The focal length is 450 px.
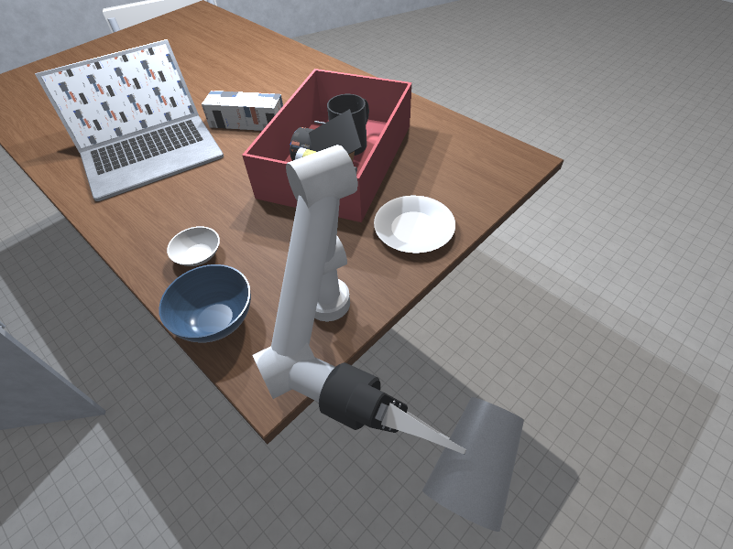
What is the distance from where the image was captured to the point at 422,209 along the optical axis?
974mm

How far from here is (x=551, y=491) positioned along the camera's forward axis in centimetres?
137.1

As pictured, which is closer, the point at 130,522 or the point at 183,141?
the point at 183,141

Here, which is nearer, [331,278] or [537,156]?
[331,278]

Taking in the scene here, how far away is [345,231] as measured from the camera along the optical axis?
3.118 feet

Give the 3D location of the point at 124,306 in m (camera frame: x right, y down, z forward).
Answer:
(-1.012, 0.132, 1.868)

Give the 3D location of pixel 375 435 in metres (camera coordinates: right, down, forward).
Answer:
(0.029, 0.541, 1.495)

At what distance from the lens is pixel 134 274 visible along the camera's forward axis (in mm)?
895

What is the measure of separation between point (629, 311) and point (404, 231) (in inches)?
50.70

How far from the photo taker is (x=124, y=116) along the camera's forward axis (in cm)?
115.6

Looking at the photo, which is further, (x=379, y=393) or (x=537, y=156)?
(x=537, y=156)

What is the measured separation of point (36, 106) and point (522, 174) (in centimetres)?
138.7

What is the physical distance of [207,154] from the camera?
112.0 cm

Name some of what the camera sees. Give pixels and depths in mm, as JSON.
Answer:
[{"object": "plate", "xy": [414, 224], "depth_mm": 951}, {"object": "tile", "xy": [336, 134], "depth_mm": 975}, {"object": "bowl", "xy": [205, 303], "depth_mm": 837}, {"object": "cup", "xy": [480, 466], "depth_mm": 442}]

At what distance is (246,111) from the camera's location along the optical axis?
3.794 feet

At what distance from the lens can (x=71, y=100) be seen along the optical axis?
3.591 feet

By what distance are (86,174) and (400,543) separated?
4.281ft

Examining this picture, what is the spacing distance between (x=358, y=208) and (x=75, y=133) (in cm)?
76.8
